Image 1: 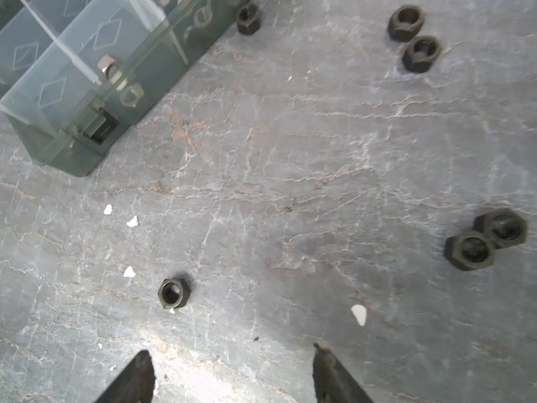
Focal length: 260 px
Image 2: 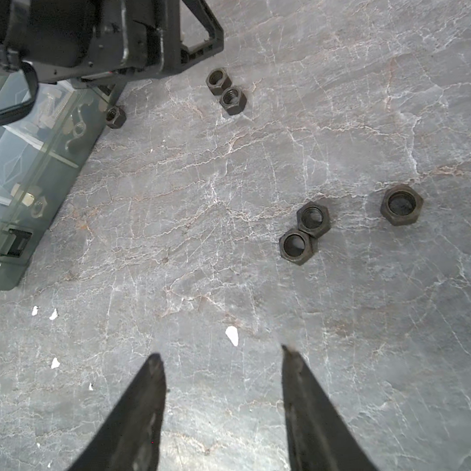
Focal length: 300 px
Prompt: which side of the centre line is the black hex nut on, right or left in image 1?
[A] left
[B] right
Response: A

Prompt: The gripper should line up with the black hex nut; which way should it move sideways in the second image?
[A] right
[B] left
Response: A

